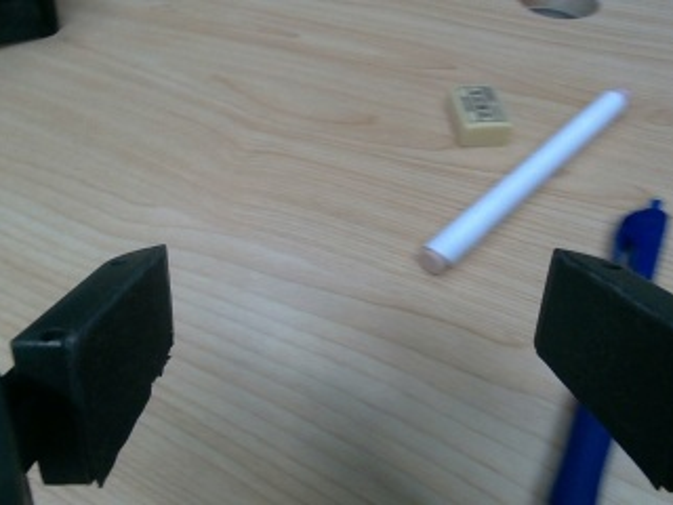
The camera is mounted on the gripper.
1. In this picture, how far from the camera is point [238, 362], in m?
0.155
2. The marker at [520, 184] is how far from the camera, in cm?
19.3
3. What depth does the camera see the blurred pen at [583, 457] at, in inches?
5.2
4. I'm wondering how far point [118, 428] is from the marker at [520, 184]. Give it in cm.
17.4
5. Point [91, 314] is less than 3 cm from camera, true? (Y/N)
N.
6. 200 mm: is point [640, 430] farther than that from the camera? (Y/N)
N.
